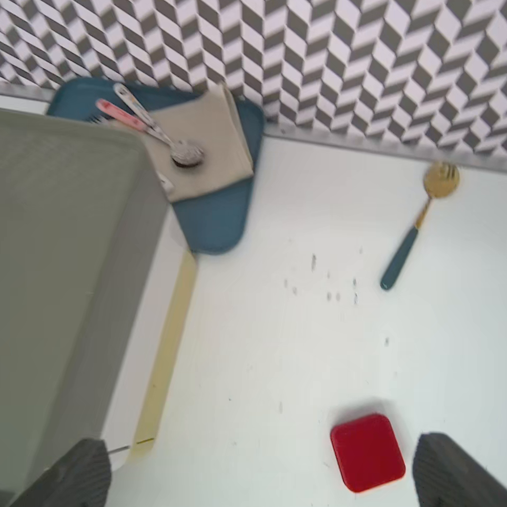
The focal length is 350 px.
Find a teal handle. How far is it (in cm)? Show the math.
Pixel: (399, 257)
Edges: (383, 289), (415, 226)
Apparent size = √((415 - 383)² + (289 - 226)²) = 71 px
Actual size ≈ 9.0 cm
Distance from the camera = focal length × actual size / apparent size = 350 × 9.0 / 71 = 44.4 cm
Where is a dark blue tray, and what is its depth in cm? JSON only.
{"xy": [210, 216], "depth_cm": 45.0}
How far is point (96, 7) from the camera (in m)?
0.395
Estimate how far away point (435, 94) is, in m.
0.413
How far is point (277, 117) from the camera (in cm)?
48.9
